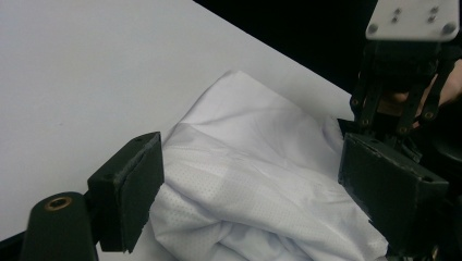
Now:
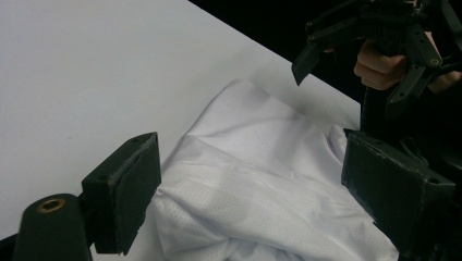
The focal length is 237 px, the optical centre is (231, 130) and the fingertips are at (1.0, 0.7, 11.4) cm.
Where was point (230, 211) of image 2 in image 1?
[222, 194]
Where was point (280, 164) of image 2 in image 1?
[273, 152]
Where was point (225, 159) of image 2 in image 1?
[217, 145]
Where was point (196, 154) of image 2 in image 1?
[188, 140]
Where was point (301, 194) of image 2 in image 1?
[294, 181]
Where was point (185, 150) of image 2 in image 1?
[178, 136]
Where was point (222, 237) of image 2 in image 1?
[214, 220]
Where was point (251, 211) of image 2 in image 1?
[243, 195]
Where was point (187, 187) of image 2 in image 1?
[178, 170]
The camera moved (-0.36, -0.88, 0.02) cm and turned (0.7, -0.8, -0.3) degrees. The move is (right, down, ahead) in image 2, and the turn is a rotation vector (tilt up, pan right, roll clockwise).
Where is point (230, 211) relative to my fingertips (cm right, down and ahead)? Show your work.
In image 1: (222, 194)
Lens distortion: small
Corrected for the turn = (222, 194) rotated by (-0.7, 0.8, 0.3) degrees = (225, 197)
Shift in y = 197 - 211 = -14 px
Pixels from centre = 197 - 130 = 67 px
Depth = (focal length * move down - pixels from centre * move ahead) / shift = (237 * (-0.88) - 67 * 0.02) / (-14) = (-208.56 - 1.34) / (-14) = -209.9 / (-14) = 15.0 cm
Right of the camera = (x - centre x) * depth / focal length = (230 - 231) * 15.0 / 237 = -0.1 cm
Down from the camera = (y - centre y) * depth / focal length = (211 - 130) * 15.0 / 237 = 5.1 cm
Offset = (right, down, depth) - fingertips = (-0.1, 5.1, 15.0) - (1.0, 0.7, 11.4) = (-1.1, 4.4, 3.6) cm
Between the fingers? no
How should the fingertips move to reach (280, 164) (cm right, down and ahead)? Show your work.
In image 1: (273, 152)
Lens distortion: small
Corrected for the turn = (273, 152) rotated by (-0.7, 0.8, 0.3) degrees = (276, 155)
Shift in y = 155 - 164 = -9 px, too small to triangulate
Depth by eye ≈ 24.4 cm
Right of the camera = (x - centre x) * depth / focal length = (280 - 231) * 24.4 / 237 = 5.0 cm
Down from the camera = (y - centre y) * depth / focal length = (164 - 130) * 24.4 / 237 = 3.5 cm
Offset = (right, down, depth) - fingertips = (5.0, 3.5, 24.4) - (1.0, 0.7, 11.4) = (4.0, 2.8, 13.0) cm
Between the fingers? no
